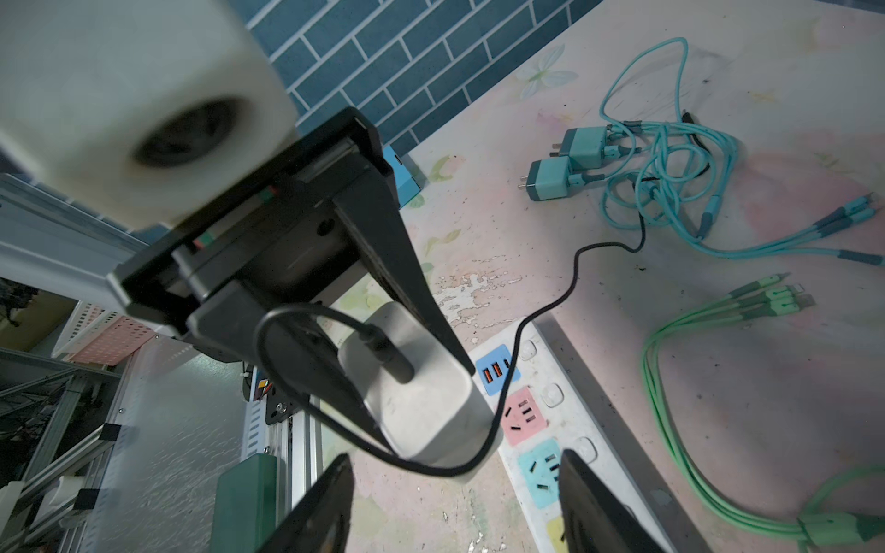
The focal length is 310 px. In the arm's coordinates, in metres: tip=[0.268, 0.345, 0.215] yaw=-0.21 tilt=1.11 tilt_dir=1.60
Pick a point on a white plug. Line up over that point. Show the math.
White plug: pixel (421, 407)
Going straight down, the gripper lands at: (450, 469)
Gap right in the picture ≈ -0.005 m
Gap up in the picture ≈ 0.016 m
Picture right, in the arm's axes = (cos(yaw), sin(yaw)) = (cos(-0.21), sin(-0.21)) = (0.978, -0.208)
Picture up, in the arm's axes = (-sin(yaw), cos(yaw)) = (0.208, 0.978)
Move = gap right × picture right + gap up × picture up = -0.005 × (0.978, -0.208) + 0.016 × (0.208, 0.978) = (-0.002, 0.017) m
Target = tip + move = (0.268, 0.345) + (-0.002, 0.017) = (0.266, 0.362) m
Length of the move = √((-0.002)² + 0.017²) = 0.017 m
Lined up already (within 0.02 m)? 0.017 < 0.02, so yes
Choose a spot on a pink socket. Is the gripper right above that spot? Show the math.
Pink socket: pixel (524, 416)
Going straight down, the gripper lands at: (450, 469)
Gap right in the picture ≈ -0.012 m (measured parallel to the ground, though from here the point appears right of the landing spot)
Gap up in the picture ≈ 0.050 m
Picture right, in the arm's axes = (cos(yaw), sin(yaw)) = (cos(-0.21), sin(-0.21)) = (0.978, -0.208)
Picture up, in the arm's axes = (-sin(yaw), cos(yaw)) = (0.208, 0.978)
Move = gap right × picture right + gap up × picture up = -0.012 × (0.978, -0.208) + 0.050 × (0.208, 0.978) = (-0.001, 0.051) m
Target = tip + move = (0.268, 0.345) + (-0.001, 0.051) = (0.267, 0.396) m
Length of the move = √((-0.001)² + 0.051²) = 0.051 m
Lined up (within 0.02 m)? 0.051 ≥ 0.02, so no
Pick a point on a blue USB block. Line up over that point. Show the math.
Blue USB block: pixel (496, 371)
Going straight down, the gripper lands at: (450, 469)
Gap right in the picture ≈ -0.033 m (measured parallel to the ground, though from here the point appears right of the landing spot)
Gap up in the picture ≈ 0.089 m
Picture right, in the arm's axes = (cos(yaw), sin(yaw)) = (cos(-0.21), sin(-0.21)) = (0.978, -0.208)
Picture up, in the arm's axes = (-sin(yaw), cos(yaw)) = (0.208, 0.978)
Move = gap right × picture right + gap up × picture up = -0.033 × (0.978, -0.208) + 0.089 × (0.208, 0.978) = (-0.014, 0.094) m
Target = tip + move = (0.268, 0.345) + (-0.014, 0.094) = (0.254, 0.439) m
Length of the move = √((-0.014)² + 0.094²) = 0.095 m
Lined up already (within 0.02 m)? 0.095 ≥ 0.02, so no
